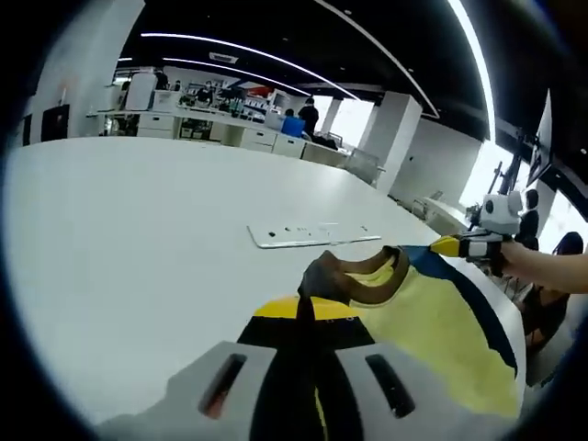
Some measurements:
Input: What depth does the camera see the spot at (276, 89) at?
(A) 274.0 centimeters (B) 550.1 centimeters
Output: (B)
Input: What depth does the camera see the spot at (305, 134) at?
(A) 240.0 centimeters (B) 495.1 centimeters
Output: (A)
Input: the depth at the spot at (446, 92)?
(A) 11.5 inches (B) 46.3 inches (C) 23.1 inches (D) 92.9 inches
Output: (D)
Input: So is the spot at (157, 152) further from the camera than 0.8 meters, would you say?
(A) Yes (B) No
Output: (B)
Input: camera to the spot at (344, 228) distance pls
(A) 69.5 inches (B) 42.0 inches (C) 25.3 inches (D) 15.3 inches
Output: (D)
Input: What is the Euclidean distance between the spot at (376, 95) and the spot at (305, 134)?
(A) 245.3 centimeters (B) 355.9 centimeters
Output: (B)
